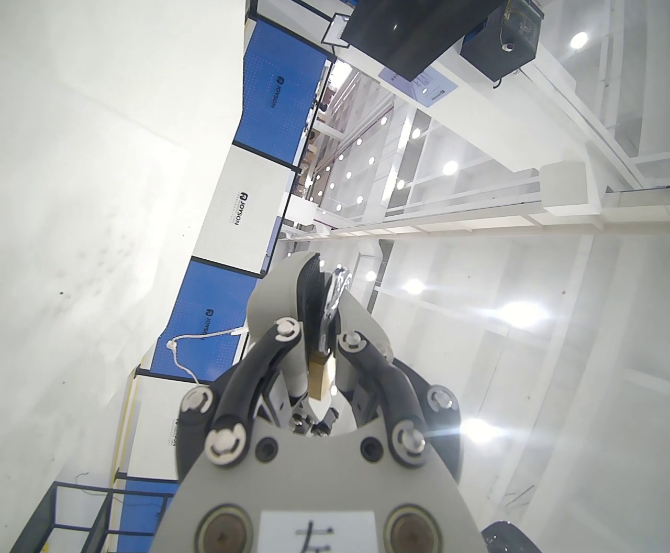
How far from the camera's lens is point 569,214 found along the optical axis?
10.891ft

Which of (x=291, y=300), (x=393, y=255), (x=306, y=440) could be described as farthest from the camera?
(x=393, y=255)

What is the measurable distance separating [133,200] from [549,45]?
4.590m

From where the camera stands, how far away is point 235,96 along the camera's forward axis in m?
0.464

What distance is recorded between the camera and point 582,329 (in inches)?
129.27

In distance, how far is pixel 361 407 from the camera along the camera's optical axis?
0.279 feet

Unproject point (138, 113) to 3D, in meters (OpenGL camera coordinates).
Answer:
(-0.138, 0.120, -0.174)

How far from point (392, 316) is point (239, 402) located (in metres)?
5.859

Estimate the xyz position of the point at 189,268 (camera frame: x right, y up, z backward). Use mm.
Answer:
(-1586, 102, -2888)

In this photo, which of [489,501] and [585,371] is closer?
[585,371]

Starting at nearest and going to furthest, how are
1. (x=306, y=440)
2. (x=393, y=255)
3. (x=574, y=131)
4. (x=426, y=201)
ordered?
1. (x=306, y=440)
2. (x=574, y=131)
3. (x=426, y=201)
4. (x=393, y=255)

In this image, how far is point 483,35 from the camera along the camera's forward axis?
6.745ft

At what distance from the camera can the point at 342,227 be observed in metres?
7.443

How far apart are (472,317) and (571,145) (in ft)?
9.233

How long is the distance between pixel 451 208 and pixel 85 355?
548.6cm

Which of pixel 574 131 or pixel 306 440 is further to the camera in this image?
pixel 574 131

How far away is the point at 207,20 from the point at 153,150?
0.445 feet

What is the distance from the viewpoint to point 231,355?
3.235 meters

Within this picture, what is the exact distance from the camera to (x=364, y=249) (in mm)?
6777

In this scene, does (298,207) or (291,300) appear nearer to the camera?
(291,300)

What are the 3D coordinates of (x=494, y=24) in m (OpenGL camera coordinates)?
(1.474, 2.193, -1.940)

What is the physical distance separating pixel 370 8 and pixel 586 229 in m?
4.186

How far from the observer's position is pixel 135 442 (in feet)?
10.976
